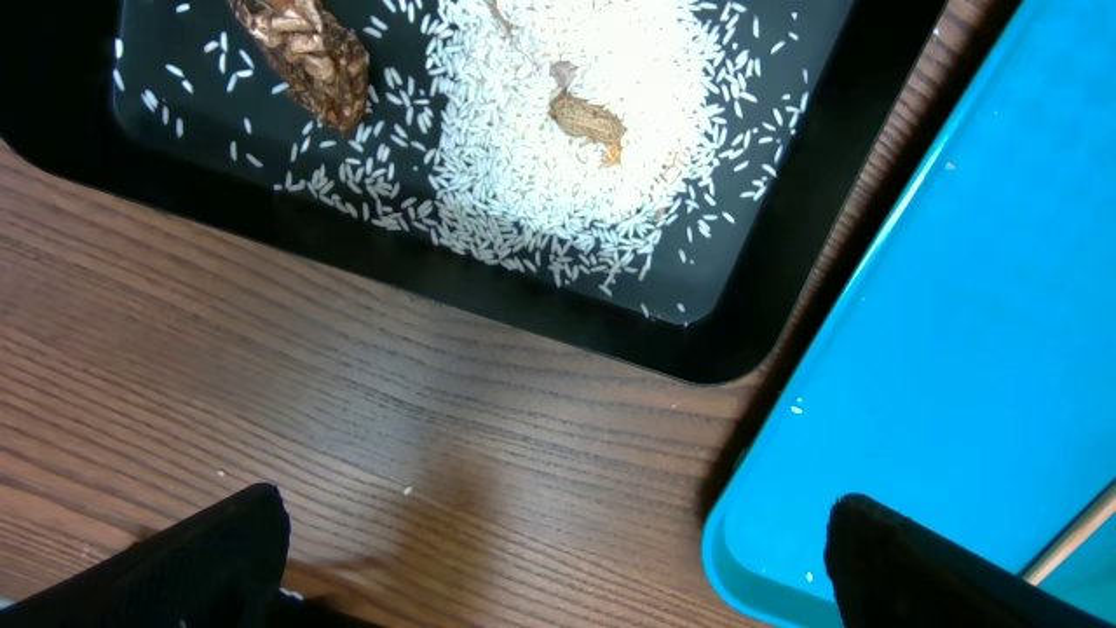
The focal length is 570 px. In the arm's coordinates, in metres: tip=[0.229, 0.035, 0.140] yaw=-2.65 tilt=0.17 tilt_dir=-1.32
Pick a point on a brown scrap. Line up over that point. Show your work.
Brown scrap: pixel (586, 121)
Spot straight below the gripper: (544, 309)
Offset right in the image ≈ 0.015 m
Offset up in the image ≈ 0.069 m
Image right, in the arm's axes = (cos(yaw), sin(yaw)) = (cos(-2.65), sin(-2.65)) = (-0.882, -0.472)
Image up, in the arm's axes = (-sin(yaw), cos(yaw)) = (0.472, -0.882)
Move = offset right * image right + offset up * image up = 0.015 * (-0.882, -0.472) + 0.069 * (0.472, -0.882) = (0.019, -0.068) m
New position = tip + move = (0.229, 0.035) + (0.019, -0.068) = (0.248, -0.033) m
Length of the move = sqrt(0.019^2 + (-0.068)^2) = 0.071 m
Already lined up (within 0.02 m)? 0.071 >= 0.02, so no
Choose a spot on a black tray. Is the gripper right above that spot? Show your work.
Black tray: pixel (63, 124)
Spot straight below the gripper: (544, 309)
Offset right in the image ≈ -0.162 m
Offset up in the image ≈ 0.065 m
Image right, in the arm's axes = (cos(yaw), sin(yaw)) = (cos(-2.65), sin(-2.65)) = (-0.882, -0.472)
Image up, in the arm's axes = (-sin(yaw), cos(yaw)) = (0.472, -0.882)
Move = offset right * image right + offset up * image up = -0.162 * (-0.882, -0.472) + 0.065 * (0.472, -0.882) = (0.174, 0.019) m
New position = tip + move = (0.229, 0.035) + (0.174, 0.019) = (0.403, 0.054) m
Length of the move = sqrt(0.174^2 + 0.019^2) = 0.175 m
Lined up (within 0.02 m)? 0.175 >= 0.02, so no
